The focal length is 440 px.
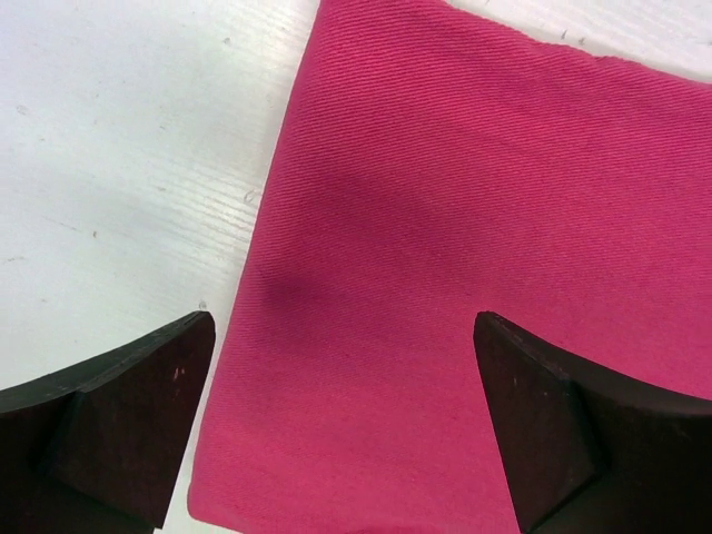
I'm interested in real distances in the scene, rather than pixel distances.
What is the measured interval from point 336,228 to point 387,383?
0.249ft

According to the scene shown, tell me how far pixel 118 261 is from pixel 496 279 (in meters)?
0.179

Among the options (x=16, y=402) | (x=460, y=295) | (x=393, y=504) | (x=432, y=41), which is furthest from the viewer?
(x=393, y=504)

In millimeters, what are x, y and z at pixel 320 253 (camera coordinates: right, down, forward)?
(-16, -9, 188)

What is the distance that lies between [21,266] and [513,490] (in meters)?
0.239

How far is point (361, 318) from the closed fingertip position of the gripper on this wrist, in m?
0.047

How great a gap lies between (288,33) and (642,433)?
0.183 m

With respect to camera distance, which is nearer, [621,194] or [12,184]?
[621,194]

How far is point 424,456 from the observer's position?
8.33 inches

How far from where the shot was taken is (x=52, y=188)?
20.1 centimetres

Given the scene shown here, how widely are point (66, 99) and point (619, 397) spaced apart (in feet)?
0.757

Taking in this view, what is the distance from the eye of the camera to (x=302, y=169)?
0.587ft

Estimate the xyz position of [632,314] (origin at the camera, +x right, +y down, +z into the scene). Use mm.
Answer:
(123, 19, 193)

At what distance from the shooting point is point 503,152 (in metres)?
0.176

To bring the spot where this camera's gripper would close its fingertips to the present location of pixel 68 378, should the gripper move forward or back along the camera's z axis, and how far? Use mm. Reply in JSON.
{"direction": "back", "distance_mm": 62}

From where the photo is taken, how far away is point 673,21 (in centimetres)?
17.2

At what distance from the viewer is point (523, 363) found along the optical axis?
0.105 m

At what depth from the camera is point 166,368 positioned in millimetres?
114

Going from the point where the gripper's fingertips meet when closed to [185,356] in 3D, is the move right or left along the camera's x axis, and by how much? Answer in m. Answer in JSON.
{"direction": "left", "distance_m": 0.045}

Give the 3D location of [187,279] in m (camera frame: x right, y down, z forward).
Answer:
(-0.084, 0.003, 0.212)

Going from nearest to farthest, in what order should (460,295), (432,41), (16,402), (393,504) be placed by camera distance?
1. (16,402)
2. (432,41)
3. (460,295)
4. (393,504)

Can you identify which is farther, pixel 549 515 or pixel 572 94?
pixel 572 94

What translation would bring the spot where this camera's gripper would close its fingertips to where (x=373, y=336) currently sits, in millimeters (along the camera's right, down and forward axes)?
(12, 12, 48)

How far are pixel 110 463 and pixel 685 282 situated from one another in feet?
0.723

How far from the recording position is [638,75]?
0.548 feet

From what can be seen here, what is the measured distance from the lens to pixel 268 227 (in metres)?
0.186

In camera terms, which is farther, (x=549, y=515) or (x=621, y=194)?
(x=621, y=194)
